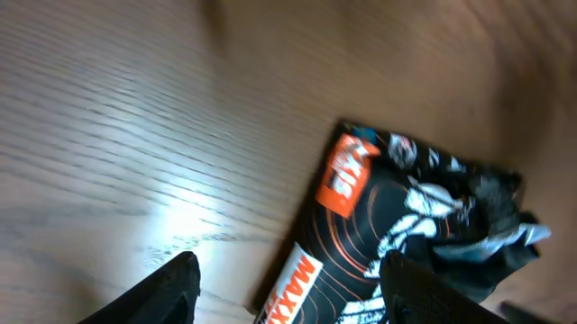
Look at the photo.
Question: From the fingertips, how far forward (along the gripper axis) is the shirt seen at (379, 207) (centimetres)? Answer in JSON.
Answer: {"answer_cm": 7.9}

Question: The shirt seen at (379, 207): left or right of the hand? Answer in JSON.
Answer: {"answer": "right"}

